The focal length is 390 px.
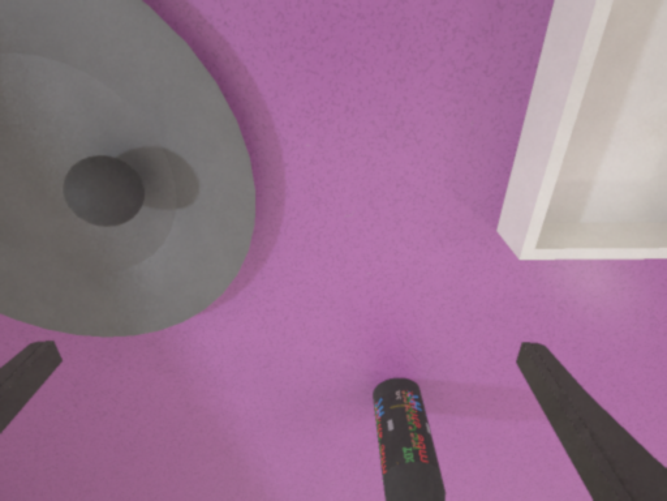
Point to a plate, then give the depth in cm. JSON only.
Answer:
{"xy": [134, 116], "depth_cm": 23.4}

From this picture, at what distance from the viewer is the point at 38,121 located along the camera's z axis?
0.769 feet

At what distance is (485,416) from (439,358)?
0.10 metres

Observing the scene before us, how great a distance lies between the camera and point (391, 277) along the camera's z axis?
30.3 cm

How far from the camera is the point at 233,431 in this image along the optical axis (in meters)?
0.40

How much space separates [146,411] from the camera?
384 mm

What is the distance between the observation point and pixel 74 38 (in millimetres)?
207

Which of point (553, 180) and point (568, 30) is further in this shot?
point (553, 180)

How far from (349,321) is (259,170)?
14.7 centimetres

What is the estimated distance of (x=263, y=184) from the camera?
262 millimetres

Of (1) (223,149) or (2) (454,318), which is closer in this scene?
(1) (223,149)

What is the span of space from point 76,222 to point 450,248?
267 mm

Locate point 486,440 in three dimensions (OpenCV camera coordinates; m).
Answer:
(0.165, 0.204, 0.417)

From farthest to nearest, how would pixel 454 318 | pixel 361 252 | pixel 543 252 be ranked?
pixel 454 318
pixel 361 252
pixel 543 252

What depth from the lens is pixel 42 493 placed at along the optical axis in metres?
0.46

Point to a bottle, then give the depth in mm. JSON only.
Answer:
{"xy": [405, 442], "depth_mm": 308}

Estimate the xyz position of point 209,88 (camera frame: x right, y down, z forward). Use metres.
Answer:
(-0.069, -0.090, 0.216)

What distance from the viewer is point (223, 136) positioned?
9.09 inches

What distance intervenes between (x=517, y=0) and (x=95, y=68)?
23.5 cm

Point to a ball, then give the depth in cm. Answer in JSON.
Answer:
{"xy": [103, 191], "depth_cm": 21.7}
